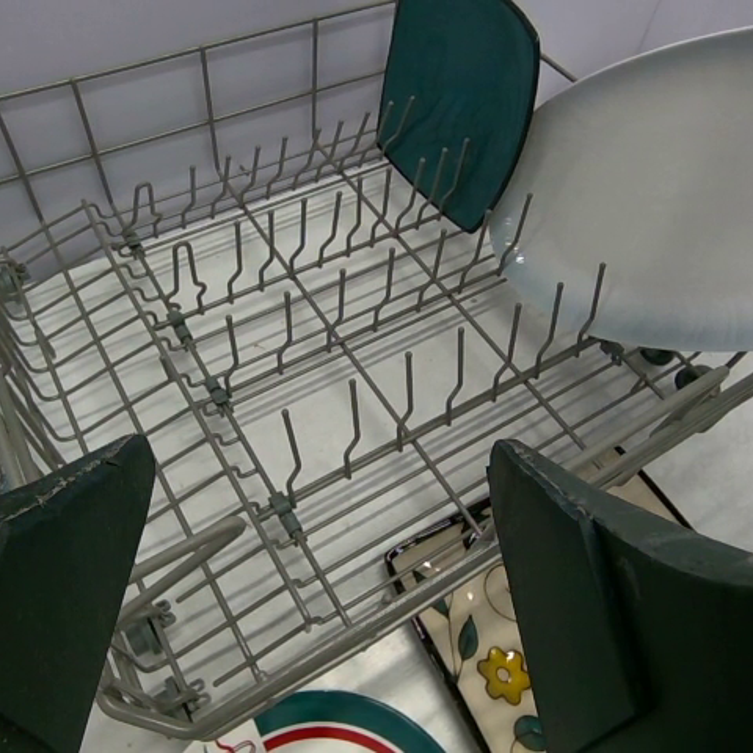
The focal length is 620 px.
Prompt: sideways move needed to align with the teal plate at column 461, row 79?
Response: Right: 10.2 cm

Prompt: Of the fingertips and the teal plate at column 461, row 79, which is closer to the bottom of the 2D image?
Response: The fingertips

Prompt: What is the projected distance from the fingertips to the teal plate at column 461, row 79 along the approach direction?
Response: About 42.4 cm

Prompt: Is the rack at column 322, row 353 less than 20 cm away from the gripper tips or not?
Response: No

